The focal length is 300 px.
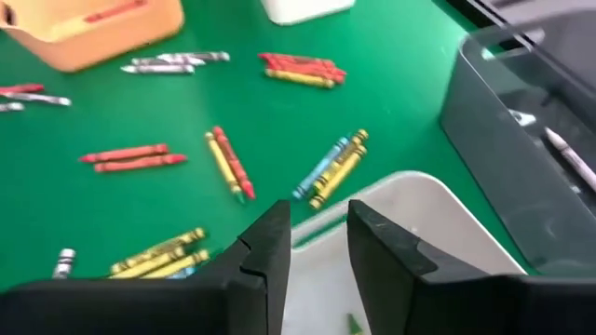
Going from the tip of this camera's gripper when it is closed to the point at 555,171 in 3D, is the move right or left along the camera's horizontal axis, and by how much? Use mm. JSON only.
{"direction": "right", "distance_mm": 145}

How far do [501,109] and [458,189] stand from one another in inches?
3.23

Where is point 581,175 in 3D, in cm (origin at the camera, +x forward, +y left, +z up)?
(25.3, -24.1, -0.9)

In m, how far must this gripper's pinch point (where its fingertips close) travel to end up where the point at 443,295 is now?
0.060

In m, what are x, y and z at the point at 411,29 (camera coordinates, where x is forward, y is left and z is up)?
(0.381, -0.146, 0.172)

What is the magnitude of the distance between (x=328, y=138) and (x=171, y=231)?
17.0cm

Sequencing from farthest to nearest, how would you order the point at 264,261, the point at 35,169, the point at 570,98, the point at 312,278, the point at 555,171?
the point at 35,169 > the point at 570,98 > the point at 312,278 > the point at 555,171 > the point at 264,261

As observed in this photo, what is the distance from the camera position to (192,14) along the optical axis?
17.30 inches

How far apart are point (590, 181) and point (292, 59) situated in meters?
0.306

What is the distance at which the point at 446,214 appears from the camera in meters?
0.187

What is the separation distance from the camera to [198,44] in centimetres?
40.2

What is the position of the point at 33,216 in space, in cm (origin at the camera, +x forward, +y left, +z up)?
(28.6, 25.1, -5.0)

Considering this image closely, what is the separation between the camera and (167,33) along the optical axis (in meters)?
0.405

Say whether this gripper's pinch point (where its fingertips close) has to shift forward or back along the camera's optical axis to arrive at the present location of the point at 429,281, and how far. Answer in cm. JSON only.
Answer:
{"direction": "back", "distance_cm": 5.2}

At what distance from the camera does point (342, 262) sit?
238mm

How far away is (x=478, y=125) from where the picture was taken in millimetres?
239

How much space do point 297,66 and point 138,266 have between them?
26.0 cm

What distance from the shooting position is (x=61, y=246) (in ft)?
0.878

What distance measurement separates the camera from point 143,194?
0.289m

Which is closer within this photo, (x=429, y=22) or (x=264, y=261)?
(x=264, y=261)

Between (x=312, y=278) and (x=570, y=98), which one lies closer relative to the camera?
(x=312, y=278)

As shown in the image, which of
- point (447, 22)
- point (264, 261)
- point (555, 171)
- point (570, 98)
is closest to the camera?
point (264, 261)

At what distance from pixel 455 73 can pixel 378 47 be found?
13.9cm

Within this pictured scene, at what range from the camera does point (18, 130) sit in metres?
0.346

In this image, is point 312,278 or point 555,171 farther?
point 312,278

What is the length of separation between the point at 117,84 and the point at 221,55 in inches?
5.24

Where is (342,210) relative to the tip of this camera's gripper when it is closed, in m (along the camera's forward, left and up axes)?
(0.074, -0.017, -0.009)
